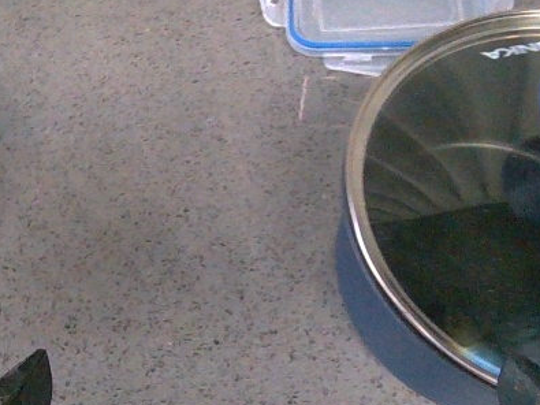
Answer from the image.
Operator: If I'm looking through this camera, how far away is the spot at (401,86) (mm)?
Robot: roughly 237 mm
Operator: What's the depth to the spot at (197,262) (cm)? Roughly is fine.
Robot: roughly 30 cm
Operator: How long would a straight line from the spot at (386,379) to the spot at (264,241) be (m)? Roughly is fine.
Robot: roughly 0.10 m
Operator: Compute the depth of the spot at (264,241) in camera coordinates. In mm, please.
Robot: roughly 307 mm
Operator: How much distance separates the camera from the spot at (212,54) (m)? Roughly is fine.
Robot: roughly 0.37 m
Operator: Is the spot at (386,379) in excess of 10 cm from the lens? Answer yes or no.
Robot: yes
